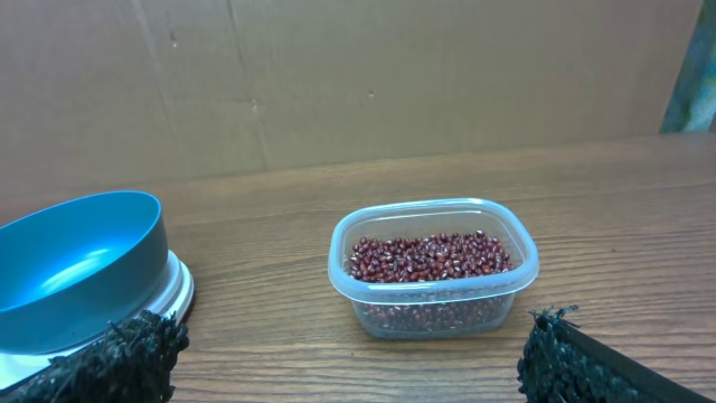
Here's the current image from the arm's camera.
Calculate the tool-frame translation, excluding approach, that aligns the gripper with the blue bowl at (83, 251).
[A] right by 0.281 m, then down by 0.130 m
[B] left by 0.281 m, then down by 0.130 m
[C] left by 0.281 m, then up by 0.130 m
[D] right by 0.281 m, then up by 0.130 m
B
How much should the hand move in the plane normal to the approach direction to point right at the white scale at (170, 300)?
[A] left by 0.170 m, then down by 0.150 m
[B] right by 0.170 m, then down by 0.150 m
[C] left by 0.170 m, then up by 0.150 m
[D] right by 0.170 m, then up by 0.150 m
A
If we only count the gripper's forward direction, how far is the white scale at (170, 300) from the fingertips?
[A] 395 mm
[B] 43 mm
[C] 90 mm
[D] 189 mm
D
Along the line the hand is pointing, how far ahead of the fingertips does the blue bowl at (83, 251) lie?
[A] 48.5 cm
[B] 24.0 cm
B
